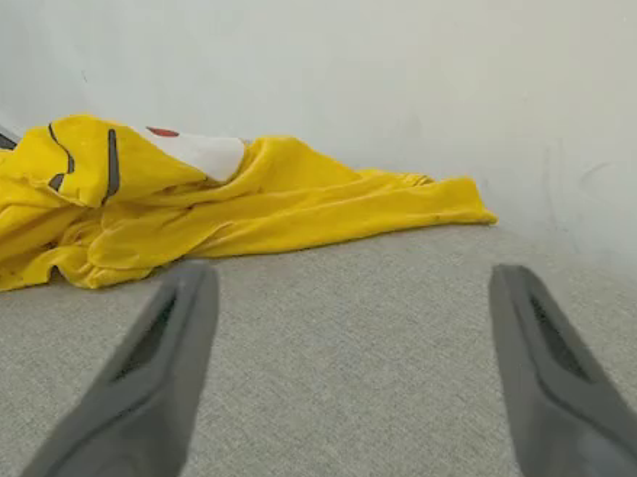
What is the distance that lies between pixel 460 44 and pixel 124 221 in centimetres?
31.1

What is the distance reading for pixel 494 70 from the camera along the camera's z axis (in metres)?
0.545

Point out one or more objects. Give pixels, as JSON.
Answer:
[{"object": "garment", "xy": [84, 212]}]

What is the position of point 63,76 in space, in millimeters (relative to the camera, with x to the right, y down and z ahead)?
(-429, -273, 1214)

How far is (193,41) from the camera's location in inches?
33.70

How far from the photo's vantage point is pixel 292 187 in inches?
18.19

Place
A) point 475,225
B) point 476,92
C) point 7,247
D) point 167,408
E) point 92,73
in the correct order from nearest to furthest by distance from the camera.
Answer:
1. point 167,408
2. point 7,247
3. point 475,225
4. point 476,92
5. point 92,73

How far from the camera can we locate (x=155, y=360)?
9.3 centimetres

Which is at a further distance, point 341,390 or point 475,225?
point 475,225

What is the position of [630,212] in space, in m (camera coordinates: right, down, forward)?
(0.221, -0.018, 0.503)

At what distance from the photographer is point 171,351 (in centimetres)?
9.5

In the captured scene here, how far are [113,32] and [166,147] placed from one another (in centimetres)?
67.5

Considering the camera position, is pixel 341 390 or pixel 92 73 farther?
pixel 92 73

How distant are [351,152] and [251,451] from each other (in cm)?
47.3

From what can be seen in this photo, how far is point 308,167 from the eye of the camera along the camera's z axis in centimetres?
48.6

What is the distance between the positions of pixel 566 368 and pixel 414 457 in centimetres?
20.0

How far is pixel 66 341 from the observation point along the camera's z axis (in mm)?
357

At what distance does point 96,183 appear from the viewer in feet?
1.193
